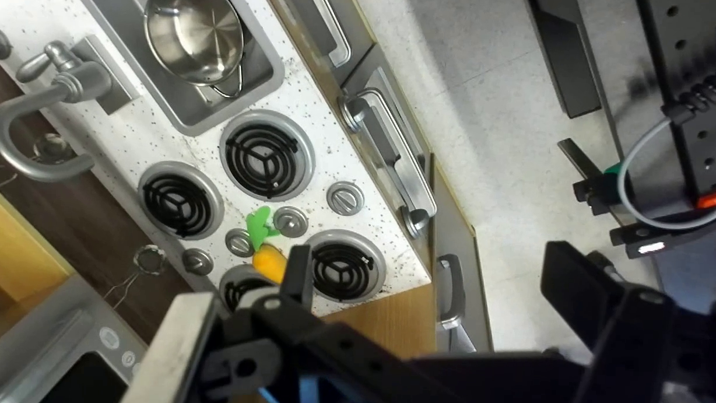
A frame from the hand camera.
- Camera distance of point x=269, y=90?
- 53.3 cm from the camera.
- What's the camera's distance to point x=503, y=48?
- About 96.4 cm.
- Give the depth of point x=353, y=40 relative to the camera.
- Maybe 75.0 cm.
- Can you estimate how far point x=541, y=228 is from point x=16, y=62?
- Around 114.7 cm, point to point.
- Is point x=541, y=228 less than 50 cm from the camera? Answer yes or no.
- no
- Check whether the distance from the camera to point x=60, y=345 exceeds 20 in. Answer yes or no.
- no
